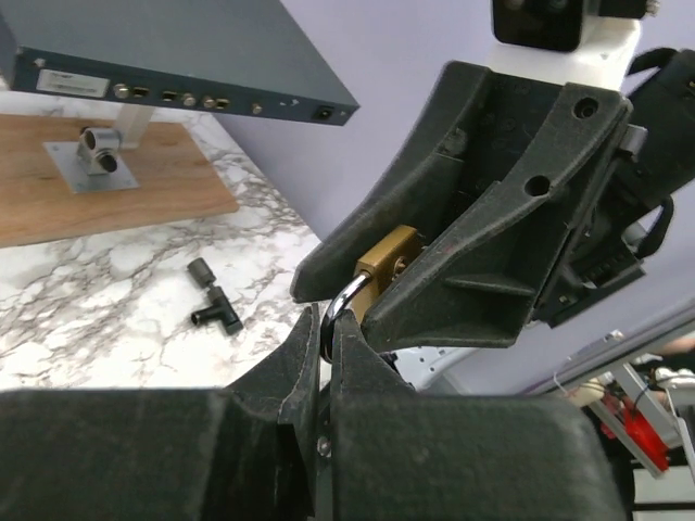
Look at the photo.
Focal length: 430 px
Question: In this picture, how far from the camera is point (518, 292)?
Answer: Maybe 162 millimeters.

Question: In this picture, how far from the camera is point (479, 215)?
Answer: Maybe 145 millimeters.

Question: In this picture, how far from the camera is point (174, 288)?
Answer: Maybe 629 millimeters.

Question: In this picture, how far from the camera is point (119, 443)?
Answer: Maybe 32 millimeters.

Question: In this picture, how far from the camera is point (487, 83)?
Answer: Maybe 175 millimeters.

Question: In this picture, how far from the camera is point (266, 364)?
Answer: Maybe 95 millimeters.

